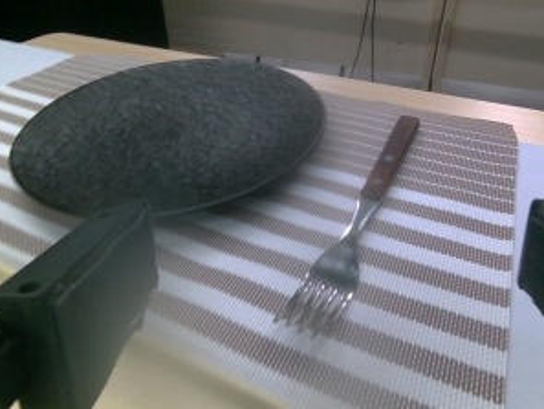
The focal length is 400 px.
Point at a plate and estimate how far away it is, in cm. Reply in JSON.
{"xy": [163, 134], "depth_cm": 28.7}
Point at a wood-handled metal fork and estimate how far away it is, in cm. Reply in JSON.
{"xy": [363, 226], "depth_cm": 21.8}
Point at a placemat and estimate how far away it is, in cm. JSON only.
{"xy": [427, 272], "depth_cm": 19.3}
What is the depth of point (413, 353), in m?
0.161
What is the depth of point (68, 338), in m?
0.062
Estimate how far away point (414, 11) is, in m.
1.258
